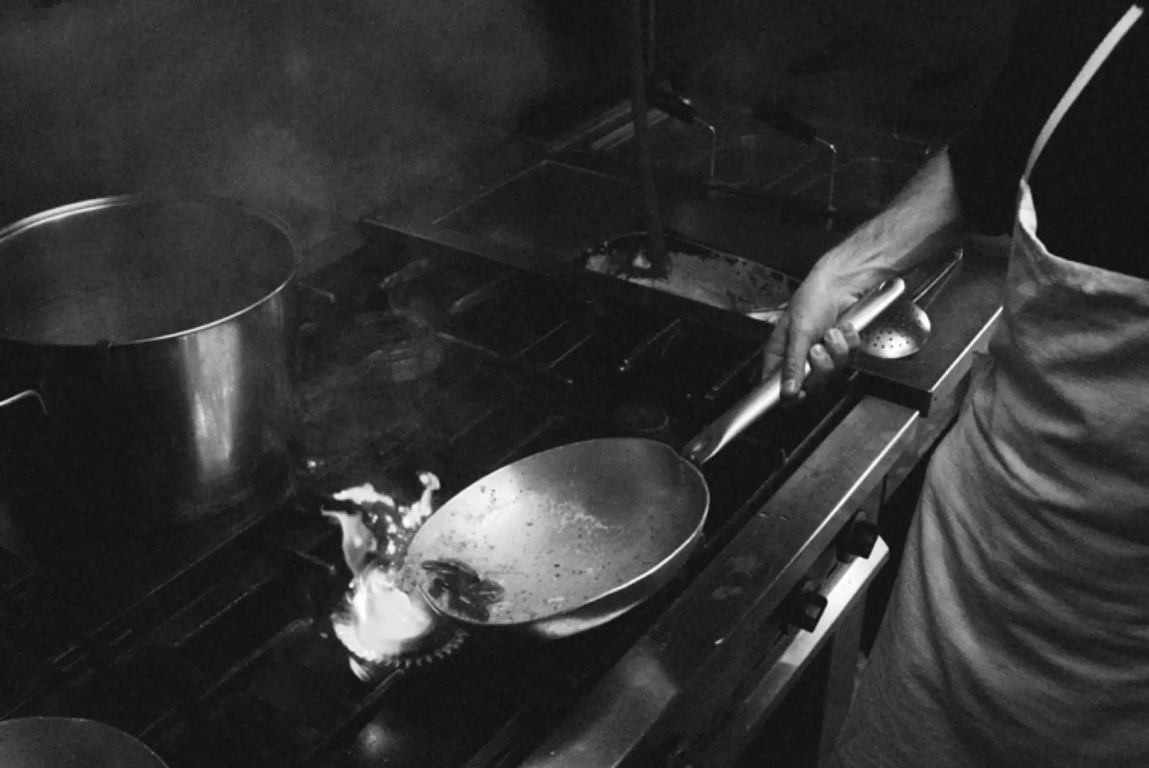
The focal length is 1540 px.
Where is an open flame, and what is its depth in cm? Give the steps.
Location: (378, 575)
Opposite edges: (364, 678), (385, 495)
Apparent span = sqrt((385 - 364)^2 + (678 - 495)^2) = 184 px
Real span: about 15.1 cm
Depth = focal length * real span / apparent span = 1540 * 15.1 / 184 = 126.4 cm
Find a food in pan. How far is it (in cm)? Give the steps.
Location: (461, 589)
Opposite edges: (422, 565), (493, 604)
Apparent span = sqrt((493 - 422)^2 + (604 - 565)^2) = 81 px
Real span: about 6.5 cm
Depth = focal length * real span / apparent span = 1540 * 6.5 / 81 = 123.6 cm
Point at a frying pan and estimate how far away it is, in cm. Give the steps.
Location: (591, 519)
Opposite edges: (436, 609), (904, 288)
Apparent span = sqrt((904 - 436)^2 + (609 - 288)^2) = 568 px
Real span: about 48.6 cm
Depth = focal length * real span / apparent span = 1540 * 48.6 / 568 = 131.8 cm
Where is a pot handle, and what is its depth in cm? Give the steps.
Location: (775, 383)
Opposite edges: (689, 459), (903, 280)
Apparent span = sqrt((903 - 689)^2 + (459 - 280)^2) = 279 px
Real span: about 23.9 cm
Depth = focal length * real span / apparent span = 1540 * 23.9 / 279 = 131.9 cm
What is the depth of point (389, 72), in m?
1.877
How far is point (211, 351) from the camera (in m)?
1.189
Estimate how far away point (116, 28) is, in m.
1.521
